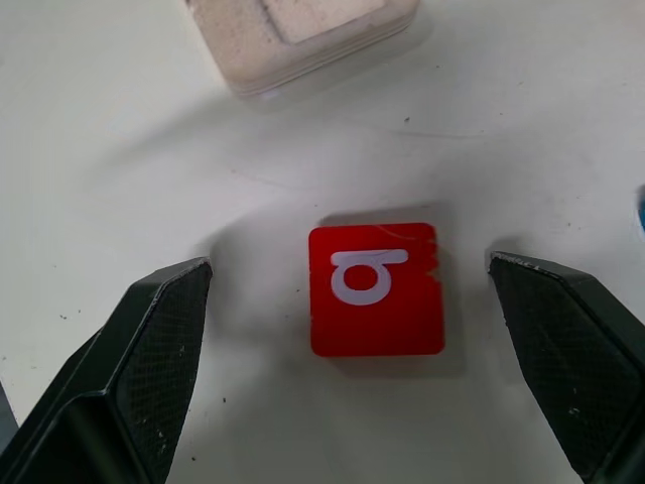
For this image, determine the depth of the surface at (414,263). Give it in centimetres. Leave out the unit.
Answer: 9.7
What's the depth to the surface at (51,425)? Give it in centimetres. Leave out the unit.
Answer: 5.3
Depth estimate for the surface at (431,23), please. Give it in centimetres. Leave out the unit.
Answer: 12.2
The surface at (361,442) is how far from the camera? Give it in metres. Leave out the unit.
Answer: 0.101
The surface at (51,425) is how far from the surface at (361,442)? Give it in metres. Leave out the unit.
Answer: 0.072
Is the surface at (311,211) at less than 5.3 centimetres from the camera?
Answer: Nope
